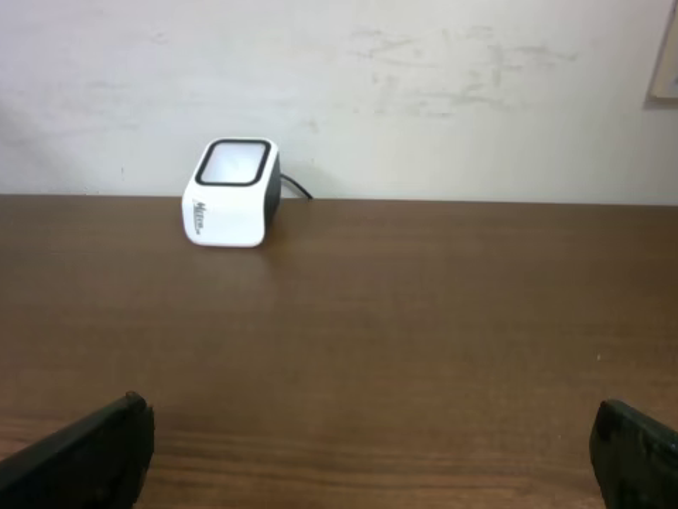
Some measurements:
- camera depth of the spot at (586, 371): 334 mm
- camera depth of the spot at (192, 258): 501 mm
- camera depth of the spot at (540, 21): 509 mm
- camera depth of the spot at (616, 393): 313 mm
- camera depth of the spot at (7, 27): 572 mm
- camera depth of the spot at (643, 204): 598 mm
